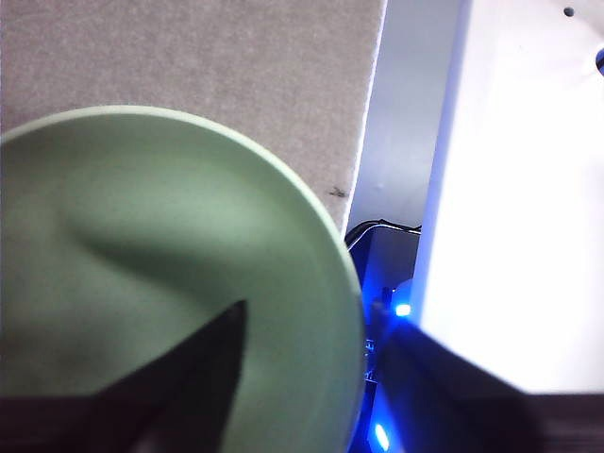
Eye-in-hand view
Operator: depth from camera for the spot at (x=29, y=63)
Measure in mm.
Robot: 224 mm.
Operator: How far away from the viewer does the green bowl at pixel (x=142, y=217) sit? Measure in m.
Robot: 0.181 m.
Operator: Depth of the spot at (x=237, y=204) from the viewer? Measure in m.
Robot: 0.180 m.
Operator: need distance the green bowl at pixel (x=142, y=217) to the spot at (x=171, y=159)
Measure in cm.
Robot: 2.9 cm.
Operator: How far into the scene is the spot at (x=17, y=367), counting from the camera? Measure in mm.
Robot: 186 mm.
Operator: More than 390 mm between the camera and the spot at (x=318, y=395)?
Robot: No.
